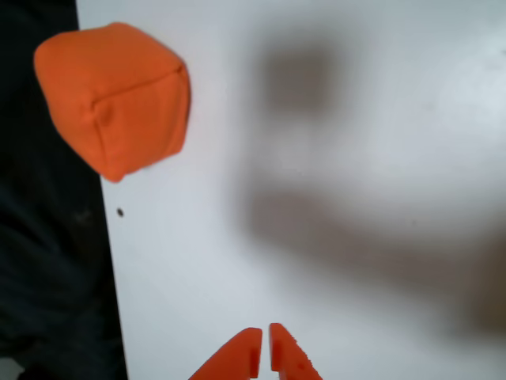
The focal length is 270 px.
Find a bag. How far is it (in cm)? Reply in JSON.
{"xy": [115, 94], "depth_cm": 13.0}
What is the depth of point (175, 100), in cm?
15.0
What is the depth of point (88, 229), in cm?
35.0
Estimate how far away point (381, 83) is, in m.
0.116
